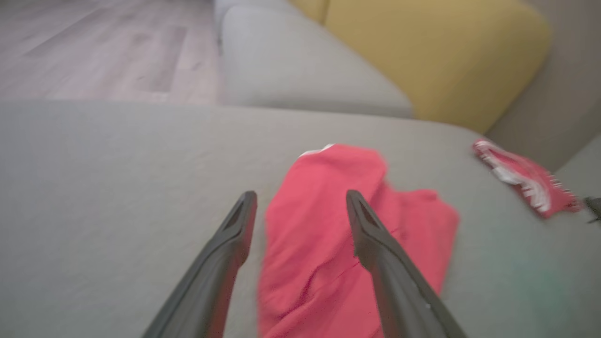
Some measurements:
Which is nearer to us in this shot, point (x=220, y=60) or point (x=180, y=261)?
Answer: point (x=180, y=261)
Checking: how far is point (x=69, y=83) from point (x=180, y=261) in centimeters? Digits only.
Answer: 128.9
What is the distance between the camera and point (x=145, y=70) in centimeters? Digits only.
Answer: 117.9
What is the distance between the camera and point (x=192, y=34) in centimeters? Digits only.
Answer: 174.1
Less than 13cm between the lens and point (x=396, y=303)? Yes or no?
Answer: Yes
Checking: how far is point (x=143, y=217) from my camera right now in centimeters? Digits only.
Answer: 21.0
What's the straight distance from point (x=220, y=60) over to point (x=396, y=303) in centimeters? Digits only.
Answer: 172.9
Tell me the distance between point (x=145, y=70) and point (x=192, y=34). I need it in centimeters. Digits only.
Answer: 78.4
